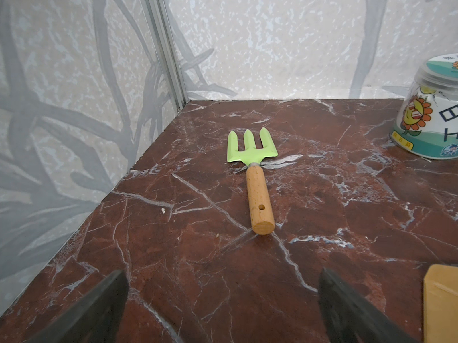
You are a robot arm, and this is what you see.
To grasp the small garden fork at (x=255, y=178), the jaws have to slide right.
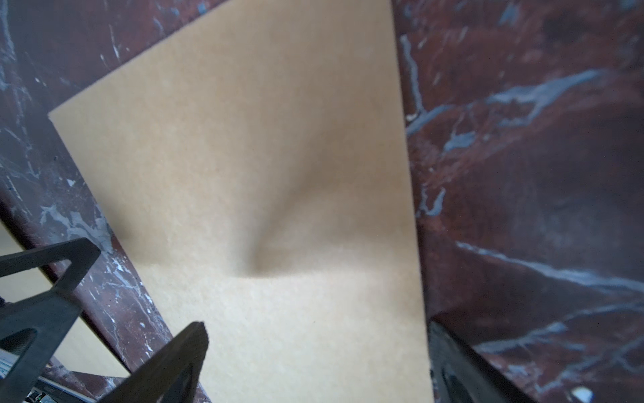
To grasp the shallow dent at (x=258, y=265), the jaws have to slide left.
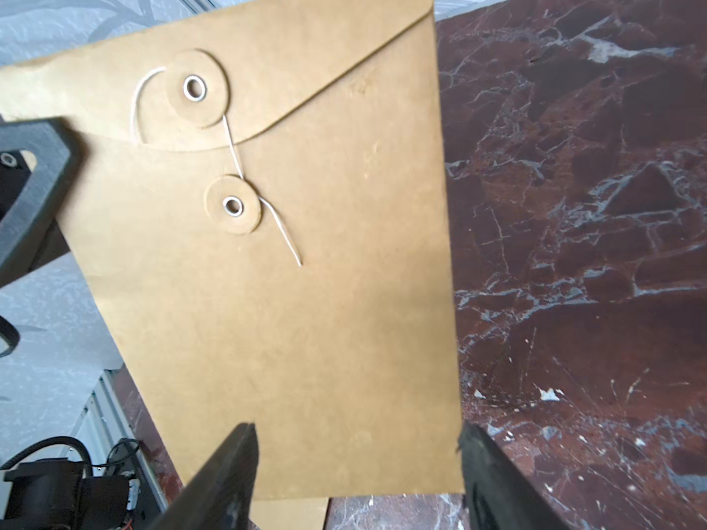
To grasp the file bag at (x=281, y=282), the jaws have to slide left.
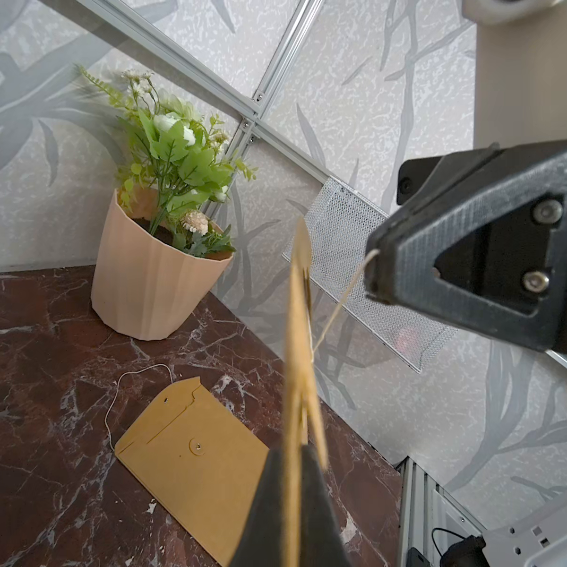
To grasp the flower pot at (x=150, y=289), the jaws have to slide left.
